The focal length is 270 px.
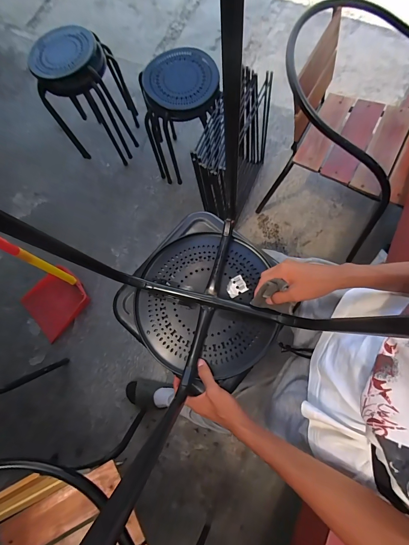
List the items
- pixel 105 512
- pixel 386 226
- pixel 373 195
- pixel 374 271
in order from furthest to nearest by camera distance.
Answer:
pixel 386 226 > pixel 373 195 > pixel 374 271 > pixel 105 512

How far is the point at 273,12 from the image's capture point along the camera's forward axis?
6.328 ft

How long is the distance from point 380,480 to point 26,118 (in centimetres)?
207.5

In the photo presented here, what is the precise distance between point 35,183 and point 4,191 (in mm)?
185

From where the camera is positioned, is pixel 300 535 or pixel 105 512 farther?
pixel 300 535

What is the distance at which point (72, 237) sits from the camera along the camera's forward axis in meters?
1.472

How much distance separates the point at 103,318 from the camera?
1263 mm

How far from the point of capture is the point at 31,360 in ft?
4.122

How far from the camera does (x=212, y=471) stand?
1.124m

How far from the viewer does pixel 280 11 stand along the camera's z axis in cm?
197.1

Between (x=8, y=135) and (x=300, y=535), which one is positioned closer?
(x=300, y=535)

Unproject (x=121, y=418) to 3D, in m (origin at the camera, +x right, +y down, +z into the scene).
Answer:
(-0.356, 0.629, 1.167)

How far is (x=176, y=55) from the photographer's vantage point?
1037 mm

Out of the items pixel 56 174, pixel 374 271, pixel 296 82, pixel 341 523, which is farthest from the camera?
pixel 56 174

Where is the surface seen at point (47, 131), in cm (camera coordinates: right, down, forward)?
(-86.1, -77.1, 148.9)

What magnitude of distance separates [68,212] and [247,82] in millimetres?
1101

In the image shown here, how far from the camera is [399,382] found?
30.4 centimetres

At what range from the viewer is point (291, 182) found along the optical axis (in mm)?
1435

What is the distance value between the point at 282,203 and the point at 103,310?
104.2 centimetres

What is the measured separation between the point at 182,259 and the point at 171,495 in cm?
103.7

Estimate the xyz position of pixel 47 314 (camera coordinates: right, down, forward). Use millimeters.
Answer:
(-721, 190, 1246)

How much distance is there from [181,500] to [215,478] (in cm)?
15.5

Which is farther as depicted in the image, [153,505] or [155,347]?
[153,505]
